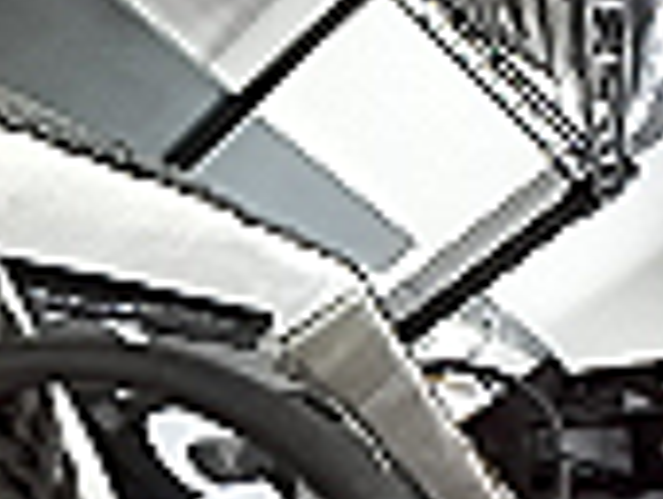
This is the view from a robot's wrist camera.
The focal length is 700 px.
Need the farther of the spot at (526, 300) and the spot at (230, 19) from the camera. Answer: the spot at (526, 300)
Which is the more distant of the spot at (557, 11) and the spot at (237, 50)? Answer: the spot at (237, 50)
How far into the scene is the spot at (651, 300), counting from the camera? Answer: 469 cm
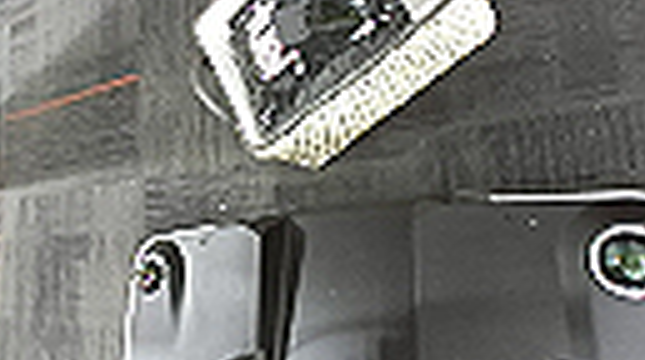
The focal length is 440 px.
Need the farther of the spot at (362, 7) and the spot at (282, 357) from the camera. Answer: the spot at (362, 7)
Which is the more distant of the spot at (102, 327) and the spot at (257, 297)? Answer: the spot at (102, 327)
How far into the scene is the spot at (342, 87), counting from the camera? Answer: 59 cm
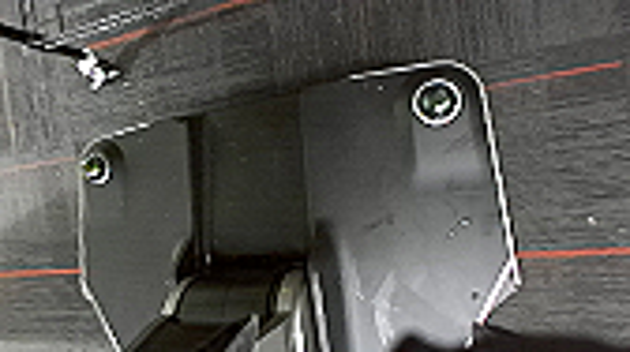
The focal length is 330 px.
Need the farther of the spot at (20, 215) and the spot at (140, 252) from the camera. Answer: the spot at (20, 215)
Which is the more distant of the spot at (125, 222) and the spot at (189, 106)? Answer: the spot at (189, 106)
How far into the scene is the spot at (294, 58), counting from the camera? Answer: 74 cm
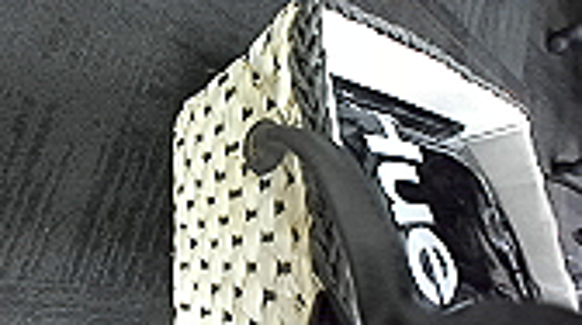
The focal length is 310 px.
Which is the more distant of the spot at (126, 129) and the spot at (500, 81)? Answer: the spot at (500, 81)
How far into the scene is the spot at (105, 309), counting from the camera? Answer: 32 cm
